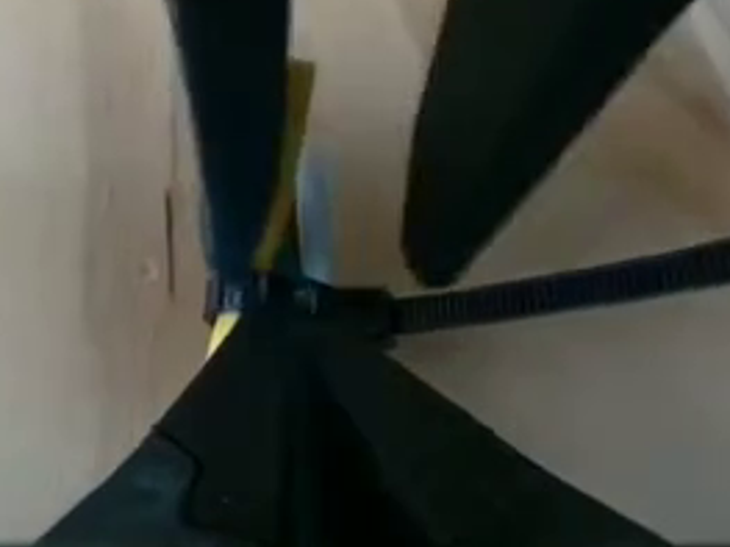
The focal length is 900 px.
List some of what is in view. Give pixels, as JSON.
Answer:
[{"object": "ziptie", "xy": [709, 259]}]

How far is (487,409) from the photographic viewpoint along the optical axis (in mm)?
120

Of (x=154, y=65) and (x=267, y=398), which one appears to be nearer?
(x=267, y=398)

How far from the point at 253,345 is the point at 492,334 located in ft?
0.13

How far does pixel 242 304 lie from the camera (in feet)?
0.35

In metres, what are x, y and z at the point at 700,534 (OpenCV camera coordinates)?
(0.039, 0.031, 0.119)

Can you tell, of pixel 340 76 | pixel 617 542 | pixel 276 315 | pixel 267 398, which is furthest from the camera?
pixel 340 76

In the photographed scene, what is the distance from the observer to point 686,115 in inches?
5.45

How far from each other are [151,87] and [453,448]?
0.238ft

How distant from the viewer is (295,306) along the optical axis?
4.28 inches

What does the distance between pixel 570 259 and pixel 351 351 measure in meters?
0.04

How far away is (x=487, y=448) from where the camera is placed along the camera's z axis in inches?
2.99

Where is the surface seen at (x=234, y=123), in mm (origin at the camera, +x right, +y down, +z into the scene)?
(-13, -15, 88)

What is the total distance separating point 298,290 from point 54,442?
0.113 ft

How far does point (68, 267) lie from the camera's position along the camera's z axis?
0.362ft

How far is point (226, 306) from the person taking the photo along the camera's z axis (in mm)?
108

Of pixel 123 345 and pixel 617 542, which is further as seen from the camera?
pixel 123 345

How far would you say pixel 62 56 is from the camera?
122 millimetres
